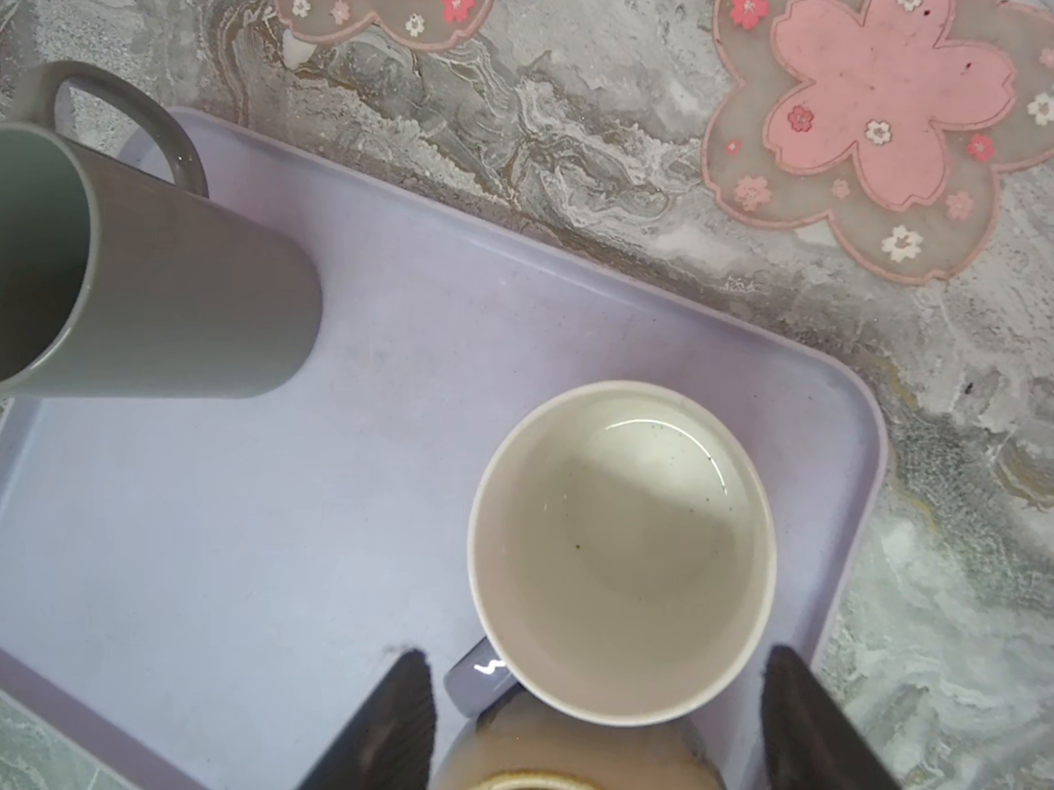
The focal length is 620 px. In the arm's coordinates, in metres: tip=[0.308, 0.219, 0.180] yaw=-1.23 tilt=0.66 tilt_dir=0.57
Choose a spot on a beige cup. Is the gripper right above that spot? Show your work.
Beige cup: at (621, 518)
Spot straight below the gripper: (657, 537)
Error right in the image ~ -0.013 m
Error up in the image ~ 0.007 m
Image right, in the arm's axes = (cos(yaw), sin(yaw)) = (cos(-1.23), sin(-1.23)) = (0.334, -0.942)
Image up, in the arm's axes = (-sin(yaw), cos(yaw)) = (0.942, 0.334)
Move = error right * image right + error up * image up = -0.013 * (0.334, -0.942) + 0.007 * (0.942, 0.334) = (0.002, 0.015) m
Goal = tip + move = (0.308, 0.219) + (0.002, 0.015) = (0.310, 0.234) m
Distance to move = sqrt(0.002**2 + 0.015**2) = 0.015 m
Lined up (within 0.02 m)? 0.015 < 0.02, so yes
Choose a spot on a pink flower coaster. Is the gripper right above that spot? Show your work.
Pink flower coaster: at (911, 87)
Spot straight below the gripper: (657, 537)
Error right in the image ~ 0.110 m
Error up in the image ~ 0.171 m
Image right, in the arm's axes = (cos(yaw), sin(yaw)) = (cos(-1.23), sin(-1.23)) = (0.334, -0.942)
Image up, in the arm's axes = (-sin(yaw), cos(yaw)) = (0.942, 0.334)
Move = error right * image right + error up * image up = 0.110 * (0.334, -0.942) + 0.171 * (0.942, 0.334) = (0.198, -0.047) m
Goal = tip + move = (0.308, 0.219) + (0.198, -0.047) = (0.506, 0.172) m
Distance to move = sqrt(0.198**2 + (-0.047)**2) = 0.204 m
Lined up (within 0.02 m)? 0.204 >= 0.02, so no
